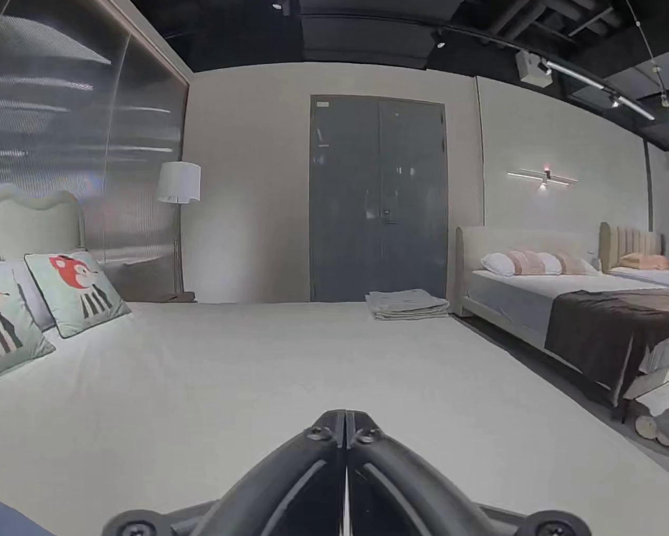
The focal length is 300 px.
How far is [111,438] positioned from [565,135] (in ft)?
15.36

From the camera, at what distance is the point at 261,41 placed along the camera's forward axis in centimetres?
272.9

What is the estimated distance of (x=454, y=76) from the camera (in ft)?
9.26

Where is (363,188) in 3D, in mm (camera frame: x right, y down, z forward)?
(286, -803, 2924)

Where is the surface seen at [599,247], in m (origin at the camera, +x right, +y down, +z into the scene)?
(3.609, -0.348, 3.009)

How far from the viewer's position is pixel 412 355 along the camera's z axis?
746mm

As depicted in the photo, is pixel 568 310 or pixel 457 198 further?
pixel 457 198

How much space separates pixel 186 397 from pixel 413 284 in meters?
2.75

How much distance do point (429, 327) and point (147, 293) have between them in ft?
7.41

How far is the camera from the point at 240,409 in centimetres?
50.0

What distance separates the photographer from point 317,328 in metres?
1.01

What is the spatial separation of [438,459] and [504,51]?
446.9cm

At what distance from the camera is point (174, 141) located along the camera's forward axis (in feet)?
8.69

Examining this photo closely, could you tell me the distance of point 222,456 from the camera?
0.36 meters

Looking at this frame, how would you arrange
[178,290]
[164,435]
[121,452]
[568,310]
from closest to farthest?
[121,452] → [164,435] → [568,310] → [178,290]

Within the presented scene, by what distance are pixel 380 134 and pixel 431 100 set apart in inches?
29.49

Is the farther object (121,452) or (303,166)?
(303,166)

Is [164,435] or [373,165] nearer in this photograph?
[164,435]

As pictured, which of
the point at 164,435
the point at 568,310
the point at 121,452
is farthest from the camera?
the point at 568,310

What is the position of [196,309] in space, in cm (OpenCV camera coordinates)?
(-64.1, 18.5, 128.8)

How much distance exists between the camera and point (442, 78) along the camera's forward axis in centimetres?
282.4

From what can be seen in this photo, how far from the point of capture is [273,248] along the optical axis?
115.86 inches

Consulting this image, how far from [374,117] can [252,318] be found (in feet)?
8.45
